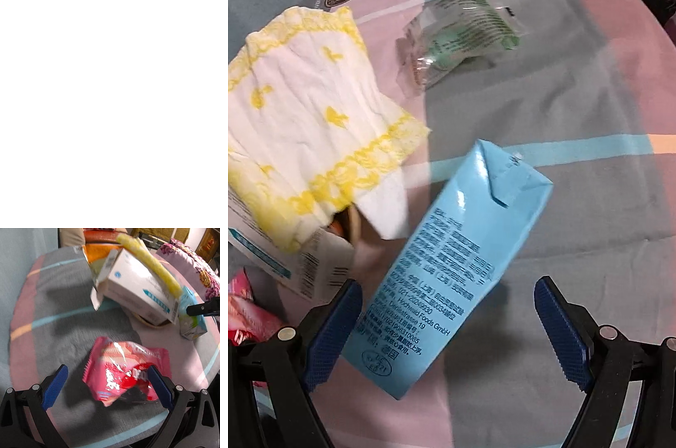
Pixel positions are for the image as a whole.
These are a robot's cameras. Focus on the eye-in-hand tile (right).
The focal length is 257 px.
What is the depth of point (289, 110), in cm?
10.7
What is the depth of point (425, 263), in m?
0.102
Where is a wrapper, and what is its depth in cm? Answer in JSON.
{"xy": [240, 312], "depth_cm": 14.8}
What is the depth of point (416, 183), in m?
0.162
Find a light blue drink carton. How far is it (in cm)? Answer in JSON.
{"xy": [452, 263], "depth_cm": 10.1}
